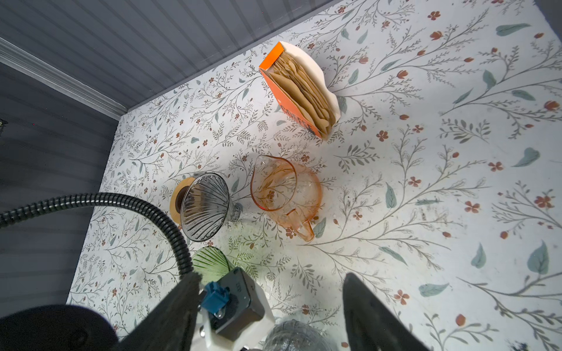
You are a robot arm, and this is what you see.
If you measured straight from the spot at pixel (290, 113) to the spot at pixel (480, 21) with a ruler, what would you get?
(A) 30.4 cm
(B) 55.3 cm

(A) 30.4 cm

I'd like the distance from the camera to the spot at pixel (478, 246).
(A) 11.4 cm
(B) 2.9 cm
(C) 5.7 cm
(D) 22.6 cm

(D) 22.6 cm

Roughly how far is the spot at pixel (478, 246) from the spot at pixel (408, 271) in the actual scene?
(A) 7.8 cm
(B) 4.0 cm
(C) 5.6 cm
(D) 2.8 cm

(A) 7.8 cm

How far from the camera would you say the spot at pixel (290, 113) is?
(A) 36.9 cm
(B) 78.6 cm
(C) 17.3 cm
(D) 8.1 cm

(A) 36.9 cm

Along the viewing direction, how far away is the spot at pixel (408, 271)?
(A) 44.5 cm
(B) 24.9 cm

(B) 24.9 cm

Say the depth of the spot at pixel (420, 189).
(A) 26.7 cm
(B) 15.9 cm

(A) 26.7 cm

